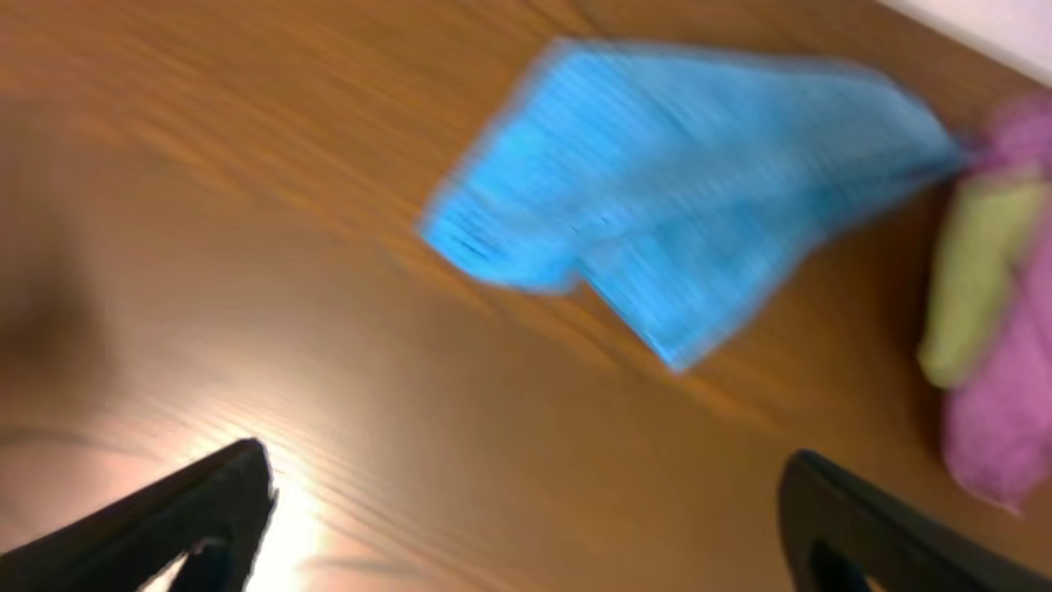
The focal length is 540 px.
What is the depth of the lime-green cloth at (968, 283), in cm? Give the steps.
Physical size ~ 15.2 cm
Opposite edges: (931, 381), (1010, 175)
Apparent size = sqrt((1010 - 931)**2 + (381 - 175)**2) = 221 px
Depth = focal length * physical size / apparent size = 540 * 15.2 / 221 = 37.1 cm
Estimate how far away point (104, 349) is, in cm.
35.4
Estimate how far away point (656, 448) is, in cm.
37.6
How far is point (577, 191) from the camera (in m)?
0.385
